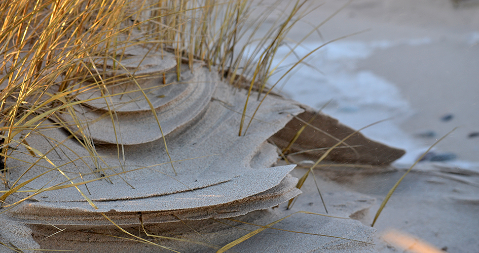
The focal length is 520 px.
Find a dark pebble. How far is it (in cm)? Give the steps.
Position in the image: (438, 157)
Opposite edges: (419, 160), (456, 156)
Span in the image = sqrt((456 - 419)**2 + (160 - 156)**2) = 37 px
True span ~ 9.0 cm
Distance from the camera = focal length * true span / span in the image = 520 * 9.0 / 37 = 126.5 cm
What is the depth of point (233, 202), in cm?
66.2
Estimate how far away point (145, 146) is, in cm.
79.2
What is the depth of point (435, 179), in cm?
101.0
